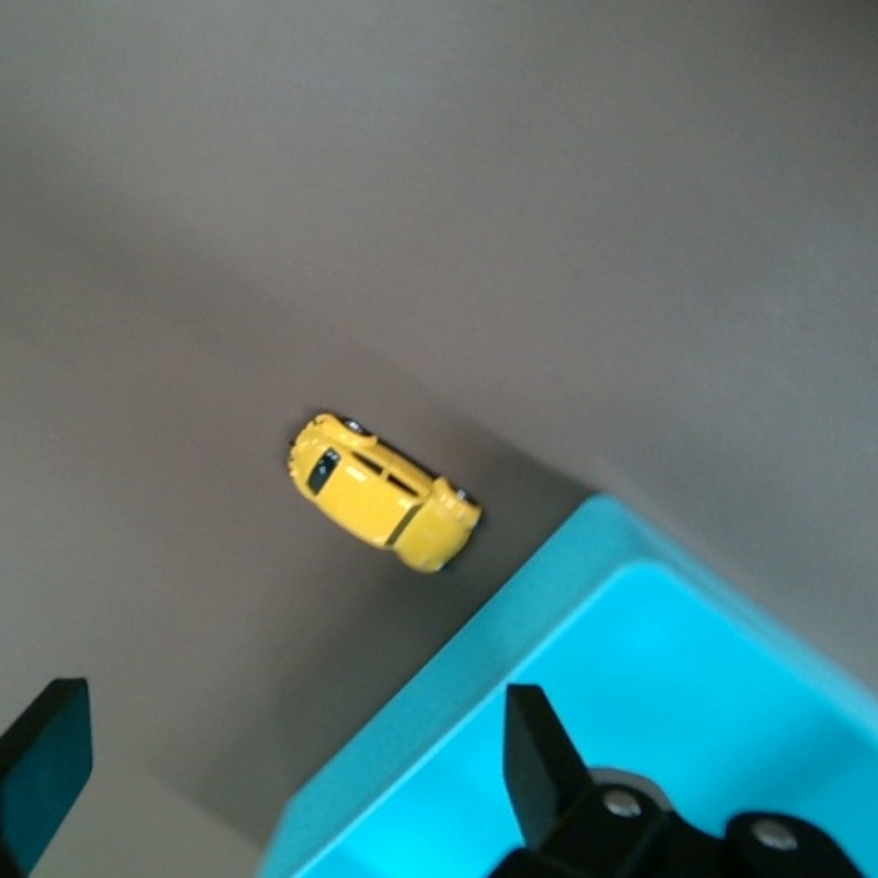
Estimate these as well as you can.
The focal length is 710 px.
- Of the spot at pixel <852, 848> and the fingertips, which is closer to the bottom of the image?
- The spot at pixel <852, 848> is nearer the bottom of the image than the fingertips.
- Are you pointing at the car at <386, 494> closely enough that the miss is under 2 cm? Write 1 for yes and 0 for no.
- 0
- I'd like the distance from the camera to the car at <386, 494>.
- The car at <386, 494> is at a depth of 36.4 cm.
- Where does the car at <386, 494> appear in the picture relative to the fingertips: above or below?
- In the picture, the car at <386, 494> is above the fingertips.
